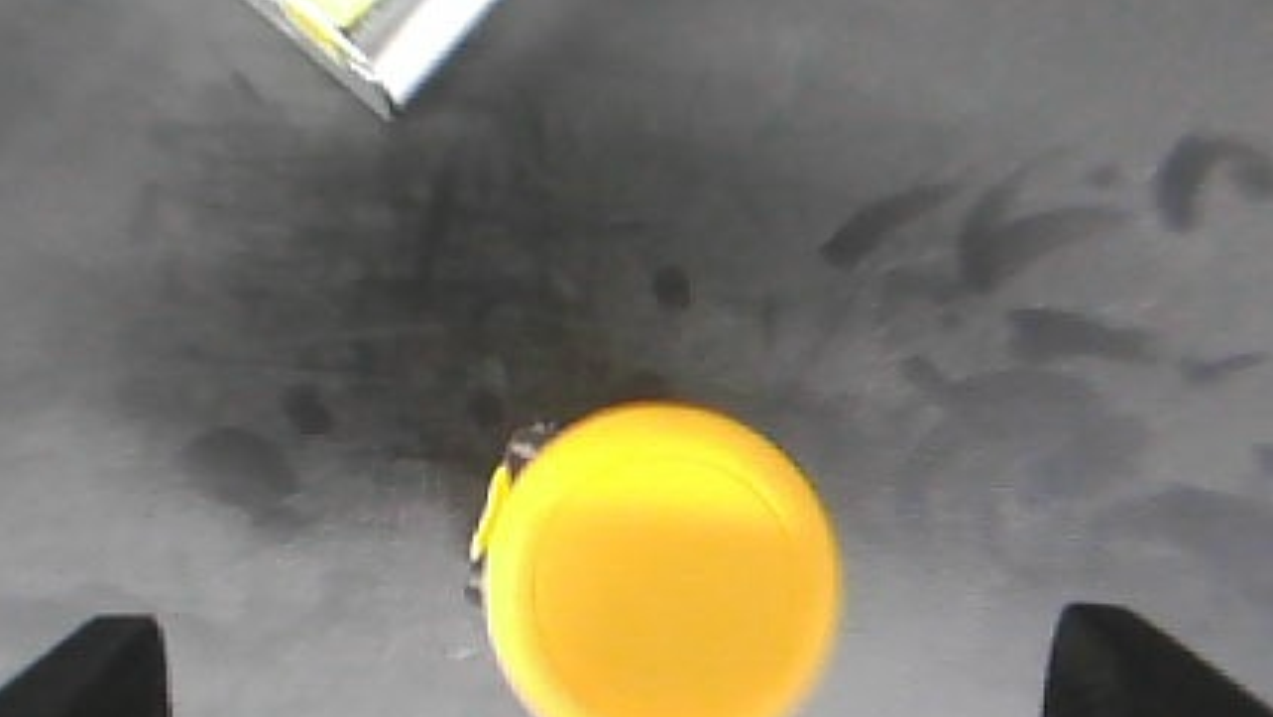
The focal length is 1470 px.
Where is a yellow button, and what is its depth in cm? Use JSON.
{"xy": [664, 563], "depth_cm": 15.9}
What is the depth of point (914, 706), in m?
0.235
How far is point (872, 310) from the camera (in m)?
0.240
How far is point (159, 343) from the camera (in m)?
0.231
